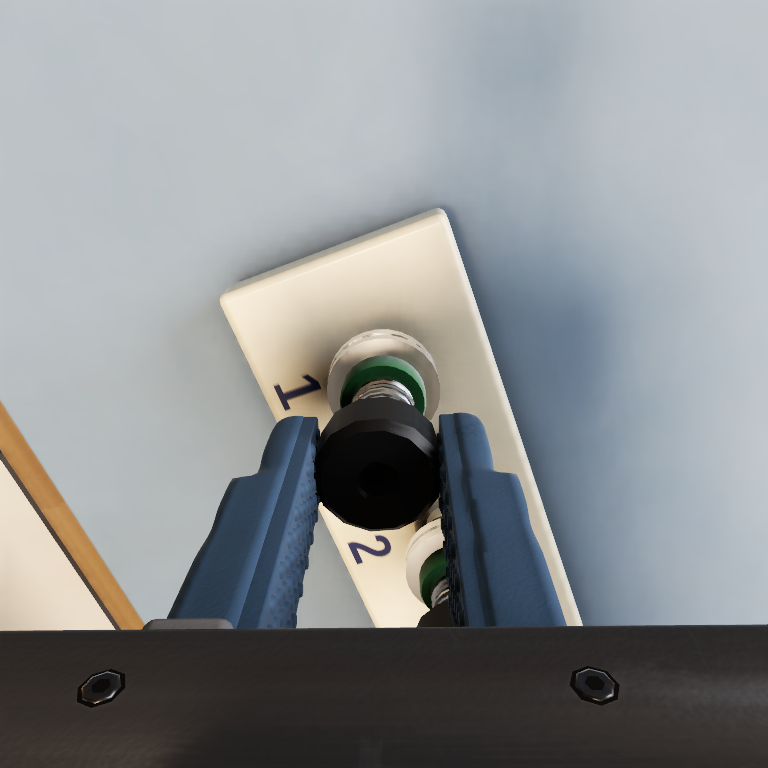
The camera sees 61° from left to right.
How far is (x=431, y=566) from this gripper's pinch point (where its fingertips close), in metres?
0.066

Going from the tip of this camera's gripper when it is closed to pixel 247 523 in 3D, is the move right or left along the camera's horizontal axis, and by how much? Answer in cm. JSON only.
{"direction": "left", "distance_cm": 2.3}

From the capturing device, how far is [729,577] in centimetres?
27.7

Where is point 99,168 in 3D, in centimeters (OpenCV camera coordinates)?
(-9.5, -7.2, 22.0)

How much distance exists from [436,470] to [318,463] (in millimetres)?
27

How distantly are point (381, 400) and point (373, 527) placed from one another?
0.030m

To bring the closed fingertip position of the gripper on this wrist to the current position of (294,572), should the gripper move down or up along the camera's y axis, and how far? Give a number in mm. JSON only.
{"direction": "down", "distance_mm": 18}

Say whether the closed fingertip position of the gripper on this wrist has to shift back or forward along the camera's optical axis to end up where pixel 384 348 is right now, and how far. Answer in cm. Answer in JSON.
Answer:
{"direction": "forward", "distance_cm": 2.7}

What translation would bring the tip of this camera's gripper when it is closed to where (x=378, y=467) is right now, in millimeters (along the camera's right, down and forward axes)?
(0, 4, 0)

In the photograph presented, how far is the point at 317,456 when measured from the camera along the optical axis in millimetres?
148

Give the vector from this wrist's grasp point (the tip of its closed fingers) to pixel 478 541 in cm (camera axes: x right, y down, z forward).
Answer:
(1.7, 1.0, -5.4)

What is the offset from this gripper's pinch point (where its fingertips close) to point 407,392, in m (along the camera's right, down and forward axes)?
(0.008, -0.014, 0.020)

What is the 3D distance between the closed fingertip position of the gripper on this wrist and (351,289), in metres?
0.070

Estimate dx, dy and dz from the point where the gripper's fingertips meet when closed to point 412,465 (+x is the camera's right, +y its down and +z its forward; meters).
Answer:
(0.007, 0.002, -0.017)

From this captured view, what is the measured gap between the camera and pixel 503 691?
0.066 m

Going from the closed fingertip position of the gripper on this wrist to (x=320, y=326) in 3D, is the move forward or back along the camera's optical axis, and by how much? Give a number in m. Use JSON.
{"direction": "forward", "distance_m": 0.055}

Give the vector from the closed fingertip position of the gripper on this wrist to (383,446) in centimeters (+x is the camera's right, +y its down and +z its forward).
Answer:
(0.1, -0.3, -1.8)

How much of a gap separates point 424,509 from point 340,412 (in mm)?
30

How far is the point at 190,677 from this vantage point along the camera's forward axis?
69 millimetres

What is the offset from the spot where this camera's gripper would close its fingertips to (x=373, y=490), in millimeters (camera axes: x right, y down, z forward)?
(-1, 8, -10)
